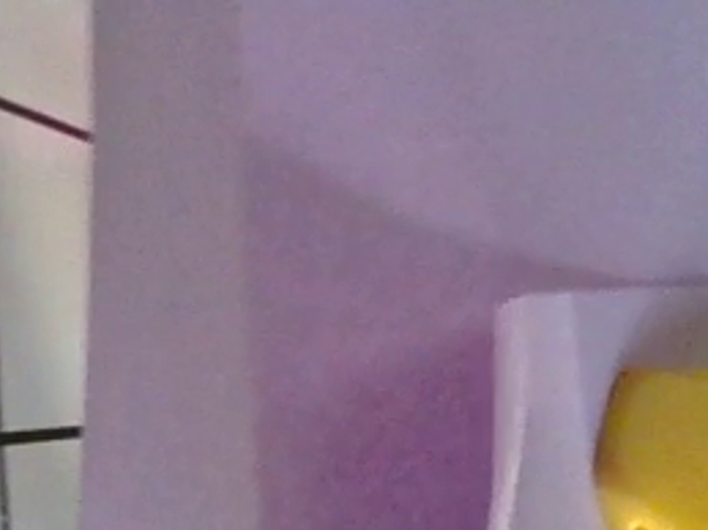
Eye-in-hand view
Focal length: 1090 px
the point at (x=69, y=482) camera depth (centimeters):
33.1
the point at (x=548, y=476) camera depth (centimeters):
11.6
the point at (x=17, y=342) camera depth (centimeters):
31.5
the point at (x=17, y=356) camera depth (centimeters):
31.4
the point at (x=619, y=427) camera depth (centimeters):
13.4
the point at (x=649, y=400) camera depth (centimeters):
13.6
